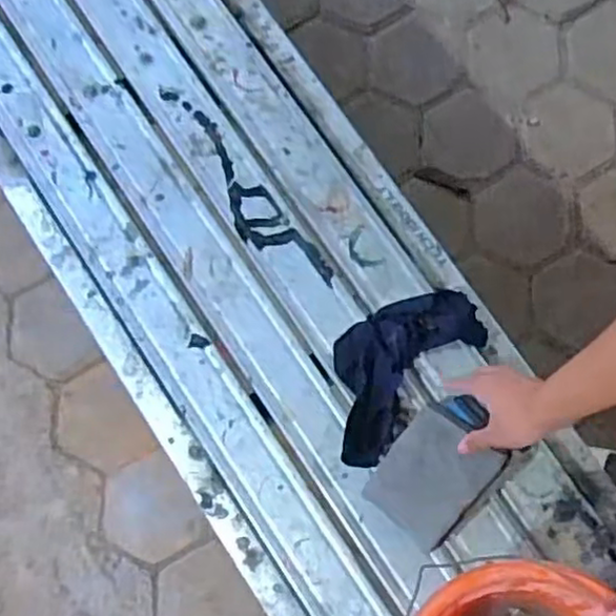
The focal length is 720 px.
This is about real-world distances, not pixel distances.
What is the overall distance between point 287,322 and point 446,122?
76.8 centimetres

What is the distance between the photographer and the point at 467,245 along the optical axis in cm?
137.6

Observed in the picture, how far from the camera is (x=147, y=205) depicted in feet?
2.995

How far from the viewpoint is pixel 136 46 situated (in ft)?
3.203

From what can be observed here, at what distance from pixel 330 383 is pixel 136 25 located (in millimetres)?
521

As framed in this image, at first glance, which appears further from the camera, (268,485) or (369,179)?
(369,179)

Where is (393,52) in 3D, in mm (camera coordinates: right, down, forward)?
(177, -507, 1481)

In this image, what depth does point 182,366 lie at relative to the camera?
2.797 ft

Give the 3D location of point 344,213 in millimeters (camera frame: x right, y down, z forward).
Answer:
(46, -111, 881)

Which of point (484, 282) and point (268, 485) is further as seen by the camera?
point (484, 282)

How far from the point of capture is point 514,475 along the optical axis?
2.514ft

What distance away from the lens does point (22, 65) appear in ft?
3.191

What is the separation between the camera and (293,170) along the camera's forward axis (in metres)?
0.901

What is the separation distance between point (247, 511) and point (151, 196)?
394 millimetres

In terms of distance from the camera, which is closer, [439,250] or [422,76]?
[439,250]

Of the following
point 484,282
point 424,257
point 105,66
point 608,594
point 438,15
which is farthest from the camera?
point 438,15

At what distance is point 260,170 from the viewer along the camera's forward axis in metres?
0.906

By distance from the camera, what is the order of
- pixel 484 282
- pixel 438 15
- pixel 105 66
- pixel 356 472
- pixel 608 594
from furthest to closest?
pixel 438 15, pixel 484 282, pixel 105 66, pixel 356 472, pixel 608 594

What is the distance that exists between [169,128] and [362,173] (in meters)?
0.243

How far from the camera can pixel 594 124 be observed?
1405mm

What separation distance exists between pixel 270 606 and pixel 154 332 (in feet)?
1.116

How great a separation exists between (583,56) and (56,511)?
1328 millimetres

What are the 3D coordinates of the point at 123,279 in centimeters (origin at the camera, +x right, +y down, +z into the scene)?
(-21.3, -3.1, 89.0)
